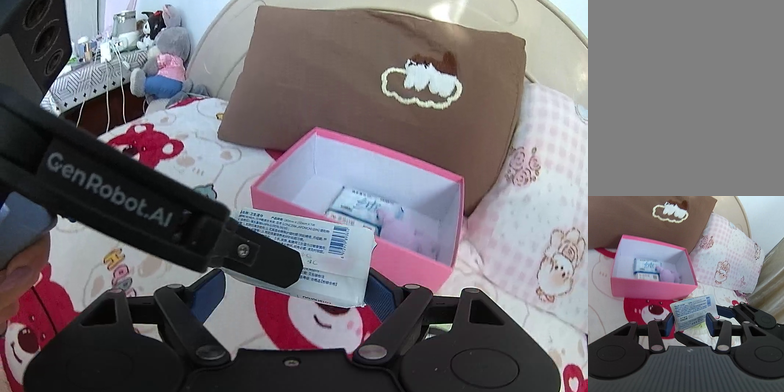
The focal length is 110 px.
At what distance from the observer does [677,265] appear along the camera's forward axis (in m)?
0.521

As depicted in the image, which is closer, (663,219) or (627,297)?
(627,297)

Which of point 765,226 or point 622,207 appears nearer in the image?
point 622,207

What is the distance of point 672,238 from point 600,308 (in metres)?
0.396

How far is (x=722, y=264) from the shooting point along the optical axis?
0.580 meters

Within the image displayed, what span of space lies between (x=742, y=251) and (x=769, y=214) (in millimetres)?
428

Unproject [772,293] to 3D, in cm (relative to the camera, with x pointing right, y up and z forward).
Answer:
(78.9, -0.5, 81.0)

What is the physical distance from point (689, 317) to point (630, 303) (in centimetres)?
26.7

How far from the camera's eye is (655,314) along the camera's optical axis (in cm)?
36.7

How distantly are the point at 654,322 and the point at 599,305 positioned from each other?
11.75 inches

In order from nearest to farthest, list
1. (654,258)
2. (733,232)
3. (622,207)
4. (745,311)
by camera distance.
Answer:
(745,311)
(622,207)
(654,258)
(733,232)

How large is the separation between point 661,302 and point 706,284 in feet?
0.912

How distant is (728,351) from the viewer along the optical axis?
0.187 feet

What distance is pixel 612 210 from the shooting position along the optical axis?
272 millimetres

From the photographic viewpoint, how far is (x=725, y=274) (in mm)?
612

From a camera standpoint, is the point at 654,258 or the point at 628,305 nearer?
the point at 628,305

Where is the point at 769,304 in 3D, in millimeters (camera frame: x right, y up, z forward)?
(754, -108, 808)

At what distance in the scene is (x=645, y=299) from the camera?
0.379 m

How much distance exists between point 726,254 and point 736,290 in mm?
274

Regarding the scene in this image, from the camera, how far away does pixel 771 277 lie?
0.822 meters

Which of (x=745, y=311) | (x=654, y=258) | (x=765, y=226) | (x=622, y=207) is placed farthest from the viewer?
(x=765, y=226)

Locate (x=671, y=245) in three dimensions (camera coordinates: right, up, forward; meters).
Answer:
(-0.060, 0.203, 0.435)

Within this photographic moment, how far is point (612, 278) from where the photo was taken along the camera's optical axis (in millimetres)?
244
